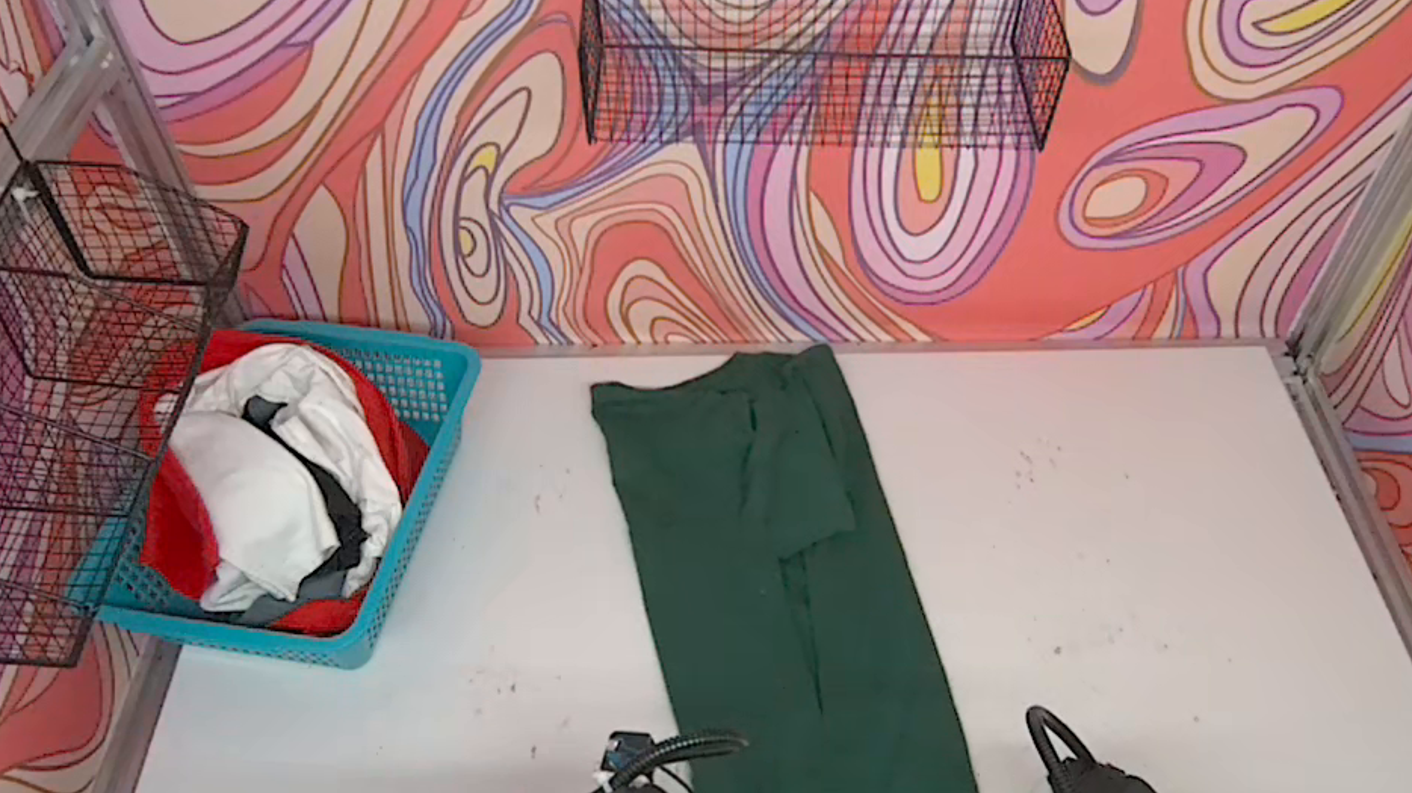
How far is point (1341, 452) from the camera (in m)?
1.219
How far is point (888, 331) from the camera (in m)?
1.287
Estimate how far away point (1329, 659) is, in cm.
100.4
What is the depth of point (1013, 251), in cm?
119.6
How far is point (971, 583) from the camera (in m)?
1.036
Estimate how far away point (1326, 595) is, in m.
1.059
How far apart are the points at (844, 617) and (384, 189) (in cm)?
63.3
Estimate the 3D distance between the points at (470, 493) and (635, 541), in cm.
19.5
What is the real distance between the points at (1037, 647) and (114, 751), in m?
0.831
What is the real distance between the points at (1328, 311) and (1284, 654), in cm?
44.4
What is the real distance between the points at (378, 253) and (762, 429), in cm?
45.7
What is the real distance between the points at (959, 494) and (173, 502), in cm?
73.4
